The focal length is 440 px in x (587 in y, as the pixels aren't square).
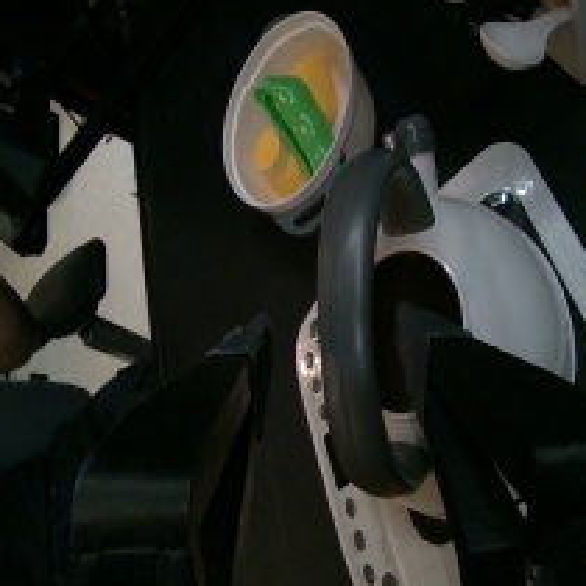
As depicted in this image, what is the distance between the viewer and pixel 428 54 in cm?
31.7

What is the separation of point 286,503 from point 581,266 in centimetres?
22.6

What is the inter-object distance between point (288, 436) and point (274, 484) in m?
0.03

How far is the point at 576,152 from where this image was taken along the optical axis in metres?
0.24

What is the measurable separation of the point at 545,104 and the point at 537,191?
0.04m

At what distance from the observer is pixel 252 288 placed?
385mm

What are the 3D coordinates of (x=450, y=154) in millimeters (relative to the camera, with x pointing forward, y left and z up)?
(292, -107, 71)

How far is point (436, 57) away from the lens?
0.31m

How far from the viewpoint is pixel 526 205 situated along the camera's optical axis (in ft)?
0.83

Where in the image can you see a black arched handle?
(361, 299)

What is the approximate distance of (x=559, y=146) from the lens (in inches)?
9.85

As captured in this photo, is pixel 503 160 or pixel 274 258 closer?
pixel 503 160

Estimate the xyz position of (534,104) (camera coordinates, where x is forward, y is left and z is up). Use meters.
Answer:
(0.263, -0.151, 0.088)

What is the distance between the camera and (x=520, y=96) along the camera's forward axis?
26.9cm

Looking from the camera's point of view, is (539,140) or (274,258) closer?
(539,140)

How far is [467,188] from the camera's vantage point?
27.6 centimetres

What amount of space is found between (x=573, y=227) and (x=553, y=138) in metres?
0.04
